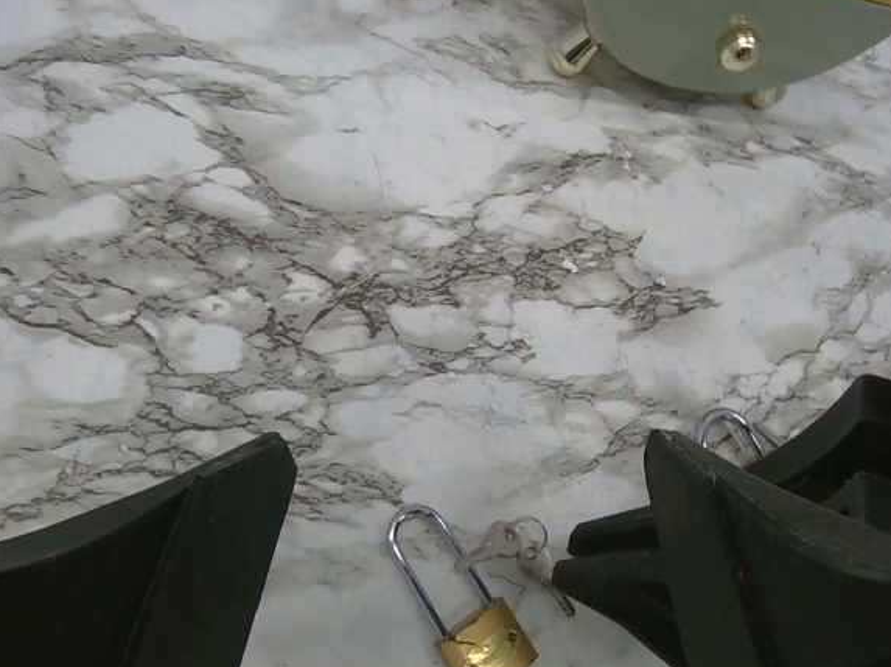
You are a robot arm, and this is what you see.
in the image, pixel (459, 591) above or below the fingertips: below
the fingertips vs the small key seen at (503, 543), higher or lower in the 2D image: higher
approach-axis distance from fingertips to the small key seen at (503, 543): 23 mm
